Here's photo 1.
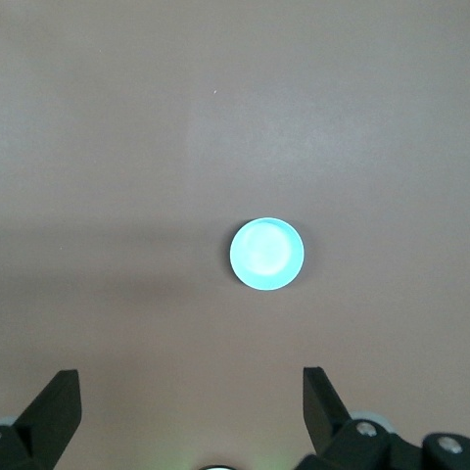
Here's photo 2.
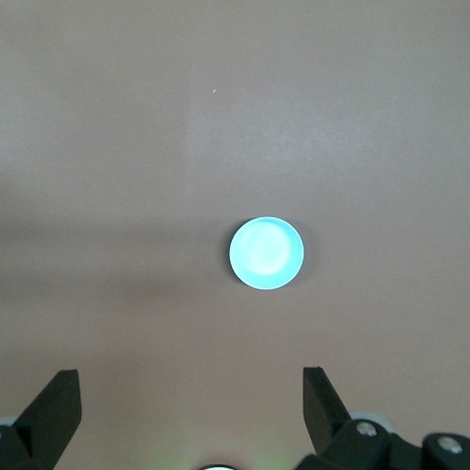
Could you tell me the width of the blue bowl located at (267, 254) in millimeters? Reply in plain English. Approximately 125 millimetres.
